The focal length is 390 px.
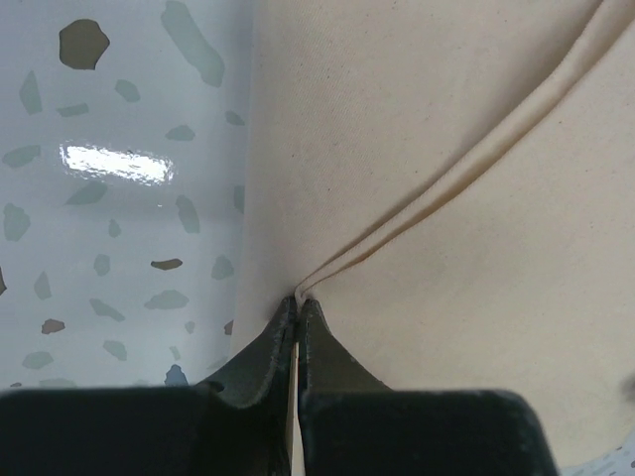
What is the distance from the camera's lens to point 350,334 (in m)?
0.207

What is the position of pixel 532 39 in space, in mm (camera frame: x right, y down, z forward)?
(94, -91, 172)

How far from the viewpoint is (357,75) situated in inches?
6.24

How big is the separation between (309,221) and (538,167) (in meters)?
0.121

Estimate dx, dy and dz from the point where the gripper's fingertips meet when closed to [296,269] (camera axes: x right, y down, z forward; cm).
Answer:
(-0.5, -1.1, 3.4)

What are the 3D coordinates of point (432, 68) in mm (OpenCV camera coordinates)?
(47, -75, 167)

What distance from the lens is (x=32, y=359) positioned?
19.4 centimetres

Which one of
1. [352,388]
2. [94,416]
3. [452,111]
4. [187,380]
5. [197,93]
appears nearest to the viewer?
[94,416]

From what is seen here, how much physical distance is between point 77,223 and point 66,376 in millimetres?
92

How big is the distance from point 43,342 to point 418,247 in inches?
7.62

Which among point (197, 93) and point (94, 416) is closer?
point (94, 416)

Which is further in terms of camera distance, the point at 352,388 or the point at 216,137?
the point at 216,137

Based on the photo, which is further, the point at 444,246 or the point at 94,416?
the point at 444,246

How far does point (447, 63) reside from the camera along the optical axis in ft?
0.551

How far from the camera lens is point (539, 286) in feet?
0.735

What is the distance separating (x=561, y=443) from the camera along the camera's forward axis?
0.265 m

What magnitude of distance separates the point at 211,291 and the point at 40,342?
0.088m

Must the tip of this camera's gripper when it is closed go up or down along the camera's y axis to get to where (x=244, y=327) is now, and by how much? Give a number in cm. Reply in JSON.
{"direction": "down", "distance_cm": 2.3}

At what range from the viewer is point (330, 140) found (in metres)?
0.167

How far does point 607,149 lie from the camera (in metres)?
0.199

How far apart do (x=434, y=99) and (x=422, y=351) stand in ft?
0.452

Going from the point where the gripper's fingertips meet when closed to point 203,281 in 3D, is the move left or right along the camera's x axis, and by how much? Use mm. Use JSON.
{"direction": "left", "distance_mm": 53}

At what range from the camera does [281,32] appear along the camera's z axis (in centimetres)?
14.8

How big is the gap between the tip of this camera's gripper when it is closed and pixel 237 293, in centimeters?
6.7

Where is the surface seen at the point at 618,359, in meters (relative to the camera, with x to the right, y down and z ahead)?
(0.194, 0.078, 0.252)

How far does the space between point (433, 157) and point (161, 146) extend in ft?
0.398

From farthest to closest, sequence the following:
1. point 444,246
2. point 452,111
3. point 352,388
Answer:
point 444,246 > point 452,111 > point 352,388
